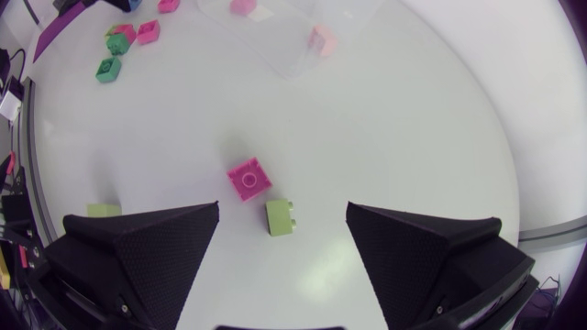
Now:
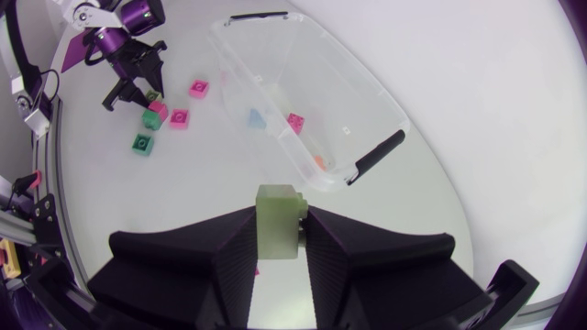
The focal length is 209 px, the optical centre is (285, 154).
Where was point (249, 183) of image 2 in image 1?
[240, 70]
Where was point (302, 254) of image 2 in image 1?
[332, 149]
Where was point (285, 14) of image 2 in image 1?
out of view
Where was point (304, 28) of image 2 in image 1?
out of view
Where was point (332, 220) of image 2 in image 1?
on the gripper
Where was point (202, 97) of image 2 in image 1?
[173, 8]
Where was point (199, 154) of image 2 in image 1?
[173, 57]
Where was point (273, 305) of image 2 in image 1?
[306, 238]
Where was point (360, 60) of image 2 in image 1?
out of view
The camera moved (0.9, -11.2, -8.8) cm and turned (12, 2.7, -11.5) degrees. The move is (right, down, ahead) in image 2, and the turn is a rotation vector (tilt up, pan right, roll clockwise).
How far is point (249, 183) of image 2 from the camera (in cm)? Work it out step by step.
In image 1: (240, 70)
Lens distortion: too large to triangulate
Estimated depth: about 34.5 cm
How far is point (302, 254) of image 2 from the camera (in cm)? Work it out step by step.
In image 1: (332, 149)
Lens distortion: too large to triangulate
Estimated depth: about 31.4 cm
